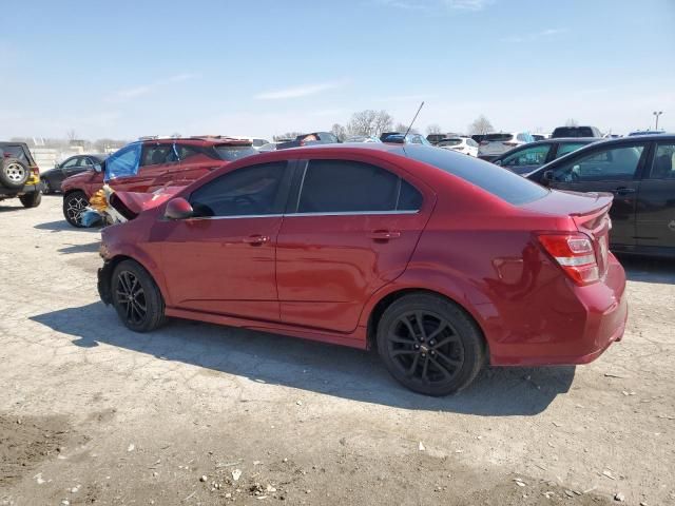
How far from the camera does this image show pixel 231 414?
3529 mm

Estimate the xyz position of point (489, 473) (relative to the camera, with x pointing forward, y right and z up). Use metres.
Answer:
(2.82, 0.79, -1.15)

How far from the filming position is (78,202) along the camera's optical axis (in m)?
11.8

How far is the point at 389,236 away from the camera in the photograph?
3566mm

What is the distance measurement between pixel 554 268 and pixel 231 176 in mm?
2596

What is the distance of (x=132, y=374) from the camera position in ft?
13.8

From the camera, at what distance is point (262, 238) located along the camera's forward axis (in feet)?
13.5

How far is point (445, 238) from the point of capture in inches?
133

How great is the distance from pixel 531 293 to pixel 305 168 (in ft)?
6.14

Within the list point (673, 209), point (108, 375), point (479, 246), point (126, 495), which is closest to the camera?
point (126, 495)

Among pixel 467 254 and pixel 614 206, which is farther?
pixel 614 206

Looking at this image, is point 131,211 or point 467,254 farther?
point 131,211

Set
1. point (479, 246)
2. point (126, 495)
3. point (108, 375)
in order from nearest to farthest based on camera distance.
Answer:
1. point (126, 495)
2. point (479, 246)
3. point (108, 375)

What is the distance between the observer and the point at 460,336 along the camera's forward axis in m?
3.40

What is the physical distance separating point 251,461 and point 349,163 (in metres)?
2.10

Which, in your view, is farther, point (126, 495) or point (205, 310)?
point (205, 310)

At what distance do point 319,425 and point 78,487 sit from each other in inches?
53.7

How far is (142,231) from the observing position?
4875 mm

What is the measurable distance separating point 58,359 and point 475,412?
11.2ft

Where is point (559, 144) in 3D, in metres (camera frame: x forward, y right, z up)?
(10.02, 4.12, 2.01)

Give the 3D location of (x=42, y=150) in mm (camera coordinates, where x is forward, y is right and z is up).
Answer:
(39906, -21772, 7595)

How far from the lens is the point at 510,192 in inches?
145

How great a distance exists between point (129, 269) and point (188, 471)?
258cm
